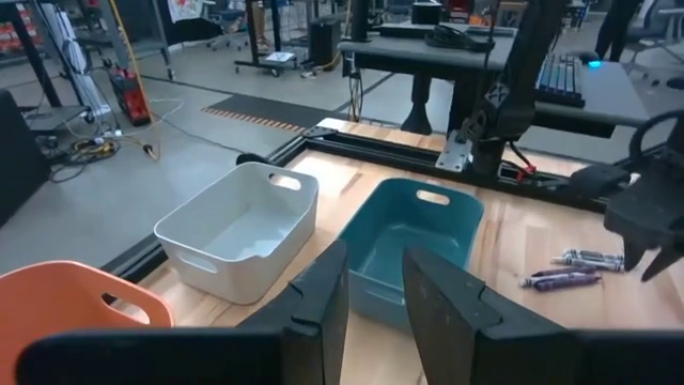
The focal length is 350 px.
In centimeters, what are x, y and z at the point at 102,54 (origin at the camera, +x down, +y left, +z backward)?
(-152.6, 261.9, -369.1)

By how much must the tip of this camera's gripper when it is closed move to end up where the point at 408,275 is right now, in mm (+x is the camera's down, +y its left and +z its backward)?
(3, -8, 14)

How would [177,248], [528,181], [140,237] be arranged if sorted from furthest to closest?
[140,237], [528,181], [177,248]

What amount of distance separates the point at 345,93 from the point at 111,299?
354.1 cm

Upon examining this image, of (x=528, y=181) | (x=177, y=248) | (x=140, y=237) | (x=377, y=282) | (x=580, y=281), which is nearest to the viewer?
(x=377, y=282)

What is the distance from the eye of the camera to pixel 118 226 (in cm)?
185.8

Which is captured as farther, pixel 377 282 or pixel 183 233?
pixel 183 233

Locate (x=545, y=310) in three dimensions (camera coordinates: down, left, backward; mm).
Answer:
(137, -239, -410)

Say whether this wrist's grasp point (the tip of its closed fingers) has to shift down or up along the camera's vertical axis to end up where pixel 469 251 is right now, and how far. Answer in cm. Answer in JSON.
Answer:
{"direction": "down", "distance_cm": 4.8}

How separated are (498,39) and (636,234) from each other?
0.91m

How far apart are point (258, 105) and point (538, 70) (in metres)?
3.15

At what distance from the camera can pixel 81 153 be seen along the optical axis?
8.141 feet

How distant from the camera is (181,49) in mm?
5259

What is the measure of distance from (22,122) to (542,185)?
2722mm

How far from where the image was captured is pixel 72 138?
2.68m

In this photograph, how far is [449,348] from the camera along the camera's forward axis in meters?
0.07

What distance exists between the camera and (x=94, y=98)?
2.98m

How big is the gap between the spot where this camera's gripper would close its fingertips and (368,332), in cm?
30.5

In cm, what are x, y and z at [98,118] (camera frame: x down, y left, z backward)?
(-67.0, 213.1, -296.6)

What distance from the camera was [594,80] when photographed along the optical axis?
1.02m

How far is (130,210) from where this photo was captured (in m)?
1.98

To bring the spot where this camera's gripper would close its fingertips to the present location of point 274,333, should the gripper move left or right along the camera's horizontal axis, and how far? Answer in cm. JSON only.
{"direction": "left", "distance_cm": 1.7}

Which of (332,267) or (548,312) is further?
(548,312)

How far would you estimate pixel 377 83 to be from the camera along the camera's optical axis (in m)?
3.93

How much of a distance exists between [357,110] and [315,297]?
3.931 feet

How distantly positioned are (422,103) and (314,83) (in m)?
1.56

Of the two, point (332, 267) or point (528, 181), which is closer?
point (332, 267)
